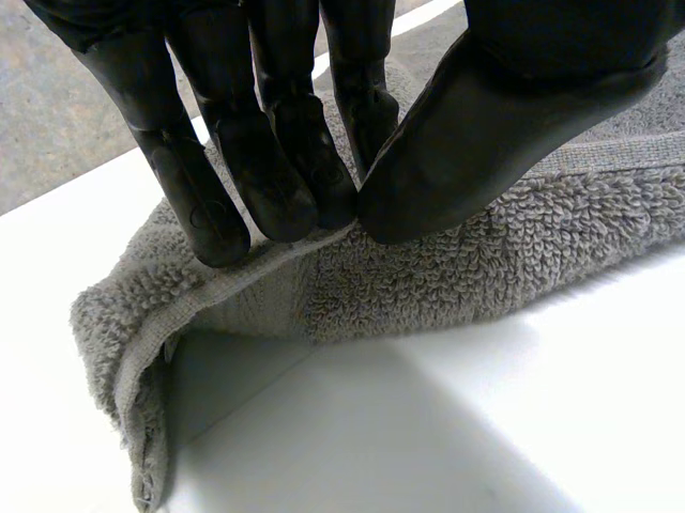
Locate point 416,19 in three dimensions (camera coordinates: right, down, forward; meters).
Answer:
(0.112, -0.368, 0.637)

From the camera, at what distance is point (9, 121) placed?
48.9cm

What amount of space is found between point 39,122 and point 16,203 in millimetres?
105

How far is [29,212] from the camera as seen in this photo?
0.491m

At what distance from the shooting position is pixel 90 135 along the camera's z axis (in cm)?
53.4

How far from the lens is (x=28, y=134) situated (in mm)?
502

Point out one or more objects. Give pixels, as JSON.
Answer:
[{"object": "flat hem", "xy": [230, 290]}]

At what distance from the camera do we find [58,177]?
533 mm

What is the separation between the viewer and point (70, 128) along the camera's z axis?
52.1 cm

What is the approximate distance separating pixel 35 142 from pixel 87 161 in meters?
0.056

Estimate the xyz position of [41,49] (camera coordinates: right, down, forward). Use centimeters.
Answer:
(-35.0, -24.4, 48.2)

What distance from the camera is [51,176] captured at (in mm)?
528

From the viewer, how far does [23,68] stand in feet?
1.573
